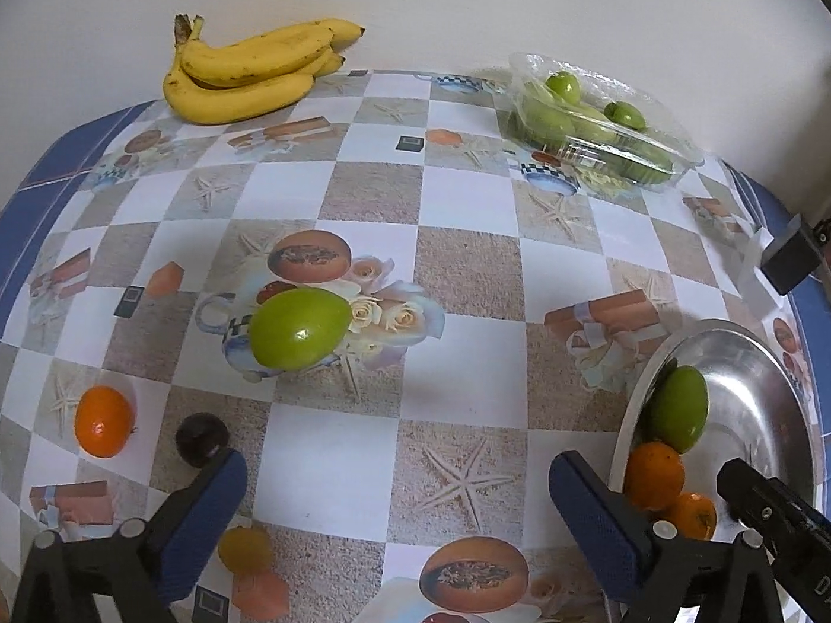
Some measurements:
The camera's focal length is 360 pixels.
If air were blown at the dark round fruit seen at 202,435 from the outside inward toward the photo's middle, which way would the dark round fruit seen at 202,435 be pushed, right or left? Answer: right
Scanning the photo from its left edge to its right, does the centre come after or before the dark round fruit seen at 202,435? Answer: after
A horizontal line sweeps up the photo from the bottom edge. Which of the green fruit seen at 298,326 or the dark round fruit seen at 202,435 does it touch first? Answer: the dark round fruit
